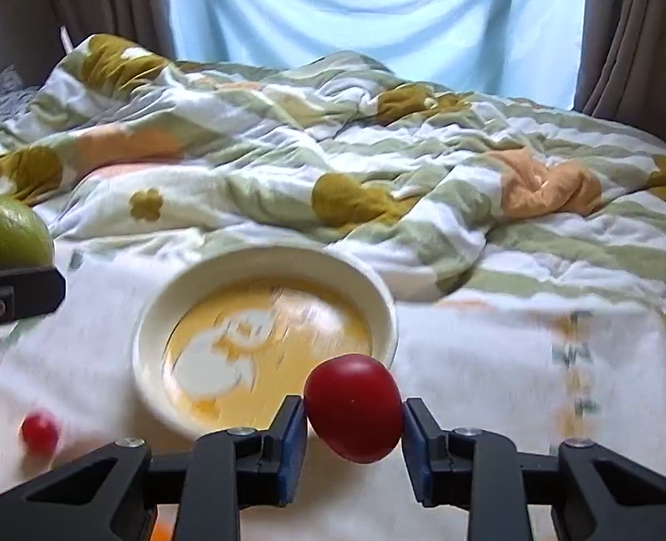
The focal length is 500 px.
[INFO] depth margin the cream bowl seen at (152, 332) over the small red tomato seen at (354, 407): 24.6 centimetres
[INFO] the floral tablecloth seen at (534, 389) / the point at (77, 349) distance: 36.8 centimetres
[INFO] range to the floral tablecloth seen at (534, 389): 34.4 centimetres
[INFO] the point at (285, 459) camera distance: 10.0 centimetres
